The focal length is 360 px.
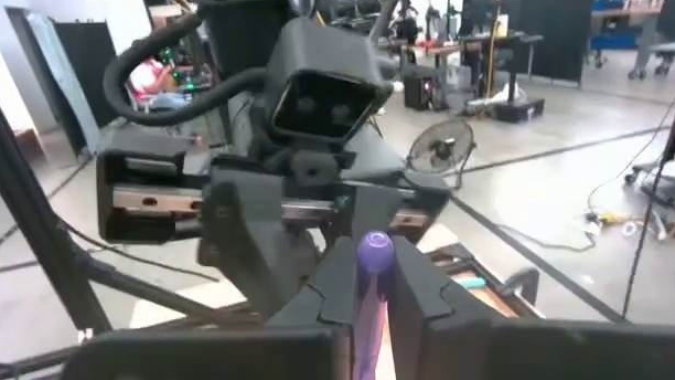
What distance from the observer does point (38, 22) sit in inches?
174.57

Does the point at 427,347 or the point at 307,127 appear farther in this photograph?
the point at 307,127

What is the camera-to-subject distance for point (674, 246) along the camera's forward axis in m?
2.086

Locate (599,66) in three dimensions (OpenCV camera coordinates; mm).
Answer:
(4345, -2041, 5966)

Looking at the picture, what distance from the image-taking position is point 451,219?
8.503 feet

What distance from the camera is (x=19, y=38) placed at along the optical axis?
4524mm

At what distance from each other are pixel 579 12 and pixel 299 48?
5.764 meters

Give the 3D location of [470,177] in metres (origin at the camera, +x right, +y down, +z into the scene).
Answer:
(1.177, -0.113, 3.186)

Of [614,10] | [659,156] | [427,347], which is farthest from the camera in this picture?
[614,10]

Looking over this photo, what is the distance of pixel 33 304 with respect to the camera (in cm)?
210.5

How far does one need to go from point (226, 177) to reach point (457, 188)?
304.4 cm

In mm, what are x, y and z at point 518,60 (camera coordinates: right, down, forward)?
(2410, -1723, 4774)

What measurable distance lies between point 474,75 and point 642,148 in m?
2.250

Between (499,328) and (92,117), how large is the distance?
6094mm

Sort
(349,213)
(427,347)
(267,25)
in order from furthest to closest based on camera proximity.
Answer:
(267,25), (349,213), (427,347)

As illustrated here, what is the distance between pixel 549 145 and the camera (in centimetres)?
366.8

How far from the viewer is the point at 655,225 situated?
7.380 feet

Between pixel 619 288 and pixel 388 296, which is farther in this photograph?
pixel 619 288

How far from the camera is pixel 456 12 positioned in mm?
4986

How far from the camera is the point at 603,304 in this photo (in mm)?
1747

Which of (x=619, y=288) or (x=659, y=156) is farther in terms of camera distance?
(x=659, y=156)

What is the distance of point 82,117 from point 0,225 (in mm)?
2195

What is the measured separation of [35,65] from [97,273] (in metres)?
5.663
